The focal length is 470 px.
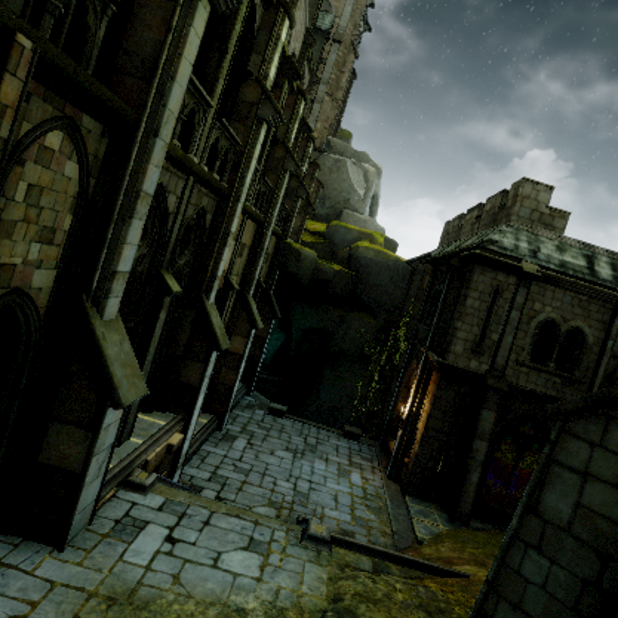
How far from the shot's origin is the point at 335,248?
3282cm

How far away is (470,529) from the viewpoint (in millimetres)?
16695

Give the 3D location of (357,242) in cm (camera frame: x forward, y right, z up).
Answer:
(3208, 345, 460)

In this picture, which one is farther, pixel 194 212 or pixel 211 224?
pixel 211 224

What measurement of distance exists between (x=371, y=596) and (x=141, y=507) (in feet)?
15.0

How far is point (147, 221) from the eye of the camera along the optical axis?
9772 millimetres

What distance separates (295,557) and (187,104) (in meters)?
8.92

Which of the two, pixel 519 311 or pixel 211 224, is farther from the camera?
pixel 519 311

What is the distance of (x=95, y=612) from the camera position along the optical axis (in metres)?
6.83

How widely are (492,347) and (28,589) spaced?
49.4 feet

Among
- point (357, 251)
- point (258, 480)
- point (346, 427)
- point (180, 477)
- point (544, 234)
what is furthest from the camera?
point (357, 251)

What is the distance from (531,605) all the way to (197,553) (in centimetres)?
555

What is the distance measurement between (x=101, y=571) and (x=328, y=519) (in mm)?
8959

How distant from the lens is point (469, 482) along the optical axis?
16901 millimetres

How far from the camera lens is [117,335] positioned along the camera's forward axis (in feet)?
26.5

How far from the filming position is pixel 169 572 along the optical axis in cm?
796

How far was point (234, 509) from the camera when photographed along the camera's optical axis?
408 inches

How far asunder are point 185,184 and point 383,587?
8911 mm

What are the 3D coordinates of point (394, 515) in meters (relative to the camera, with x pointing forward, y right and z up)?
(16.74, 3.08, -7.18)

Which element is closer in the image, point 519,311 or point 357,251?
point 519,311

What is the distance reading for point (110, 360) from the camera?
760cm

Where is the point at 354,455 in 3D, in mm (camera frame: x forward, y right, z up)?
(21552, 2155, -6564)

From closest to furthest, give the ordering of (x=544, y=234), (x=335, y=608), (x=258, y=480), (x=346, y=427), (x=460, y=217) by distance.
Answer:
1. (x=335, y=608)
2. (x=258, y=480)
3. (x=544, y=234)
4. (x=346, y=427)
5. (x=460, y=217)
